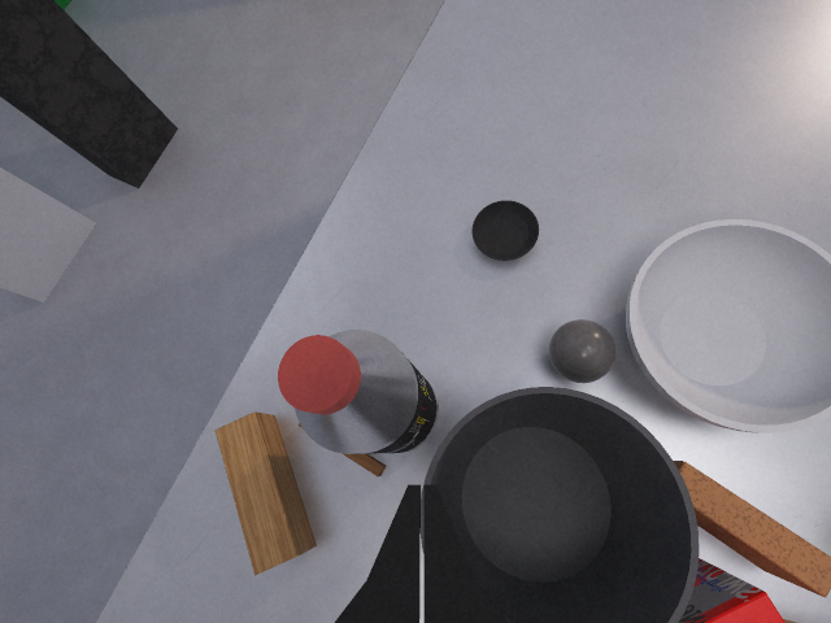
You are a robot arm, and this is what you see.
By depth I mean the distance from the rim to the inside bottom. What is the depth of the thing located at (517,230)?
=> 0.6 centimeters
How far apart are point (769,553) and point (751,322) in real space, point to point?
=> 15.2 centimeters
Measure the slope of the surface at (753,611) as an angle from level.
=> 0 deg
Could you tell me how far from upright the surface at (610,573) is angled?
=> 12 deg
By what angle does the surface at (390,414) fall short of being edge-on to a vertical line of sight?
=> 27 deg
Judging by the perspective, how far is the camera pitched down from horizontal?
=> 72 deg
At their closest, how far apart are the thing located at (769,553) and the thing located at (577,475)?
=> 0.7 centimeters
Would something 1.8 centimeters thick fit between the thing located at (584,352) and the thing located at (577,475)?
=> yes
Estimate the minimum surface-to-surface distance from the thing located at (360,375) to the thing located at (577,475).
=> 1.8 centimeters
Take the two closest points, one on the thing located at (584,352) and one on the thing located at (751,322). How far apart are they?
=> 0.9 centimeters
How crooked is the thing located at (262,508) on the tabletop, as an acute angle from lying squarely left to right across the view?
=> 67 deg
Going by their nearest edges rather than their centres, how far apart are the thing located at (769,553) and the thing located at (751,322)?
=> 2.9 centimeters
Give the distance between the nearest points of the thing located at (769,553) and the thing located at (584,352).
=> 6.0 centimeters
